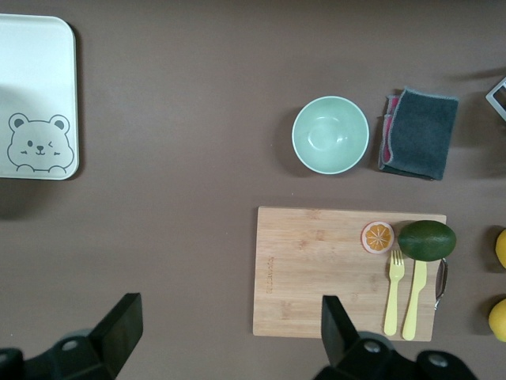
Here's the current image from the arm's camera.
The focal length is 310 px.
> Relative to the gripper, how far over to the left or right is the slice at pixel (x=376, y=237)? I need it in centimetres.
22.6 cm right
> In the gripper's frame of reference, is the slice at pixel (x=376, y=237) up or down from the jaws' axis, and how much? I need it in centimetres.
6.2 cm down
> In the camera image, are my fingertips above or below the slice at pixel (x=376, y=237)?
below
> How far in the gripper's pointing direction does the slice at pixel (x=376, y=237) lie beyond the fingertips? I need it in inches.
14.2 in
